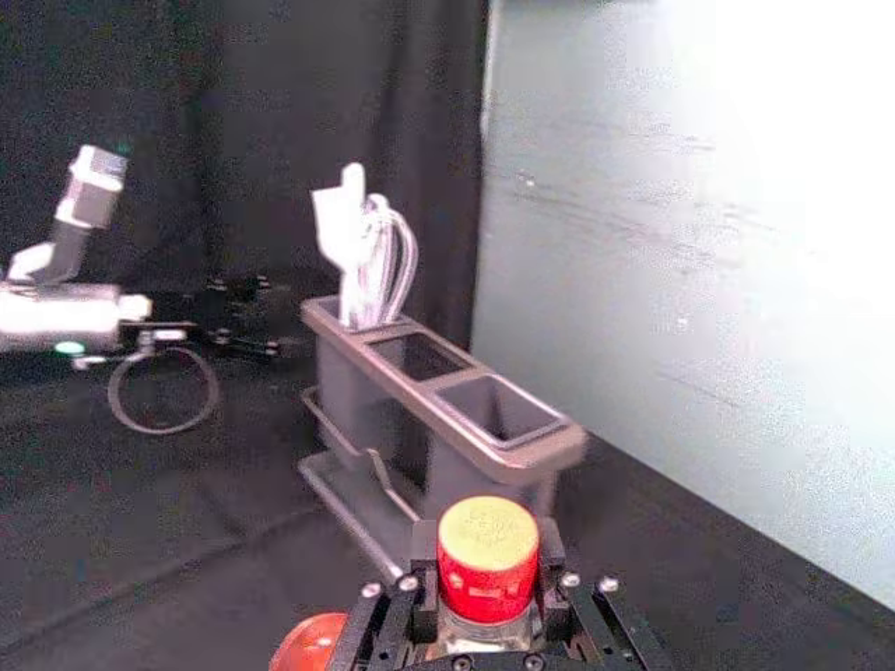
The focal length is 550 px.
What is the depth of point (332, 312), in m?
0.421
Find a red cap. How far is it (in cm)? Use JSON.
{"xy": [487, 558], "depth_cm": 13.0}
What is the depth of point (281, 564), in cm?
39.2
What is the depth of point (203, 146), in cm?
82.9
